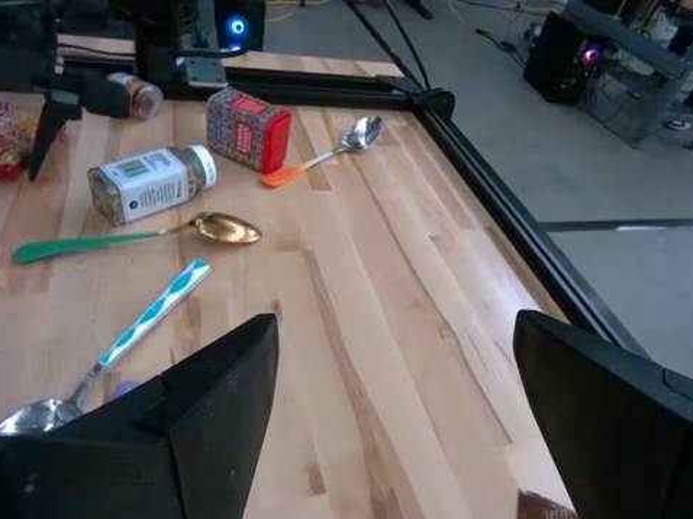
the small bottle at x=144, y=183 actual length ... 112 mm.
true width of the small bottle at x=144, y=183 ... 53 mm.
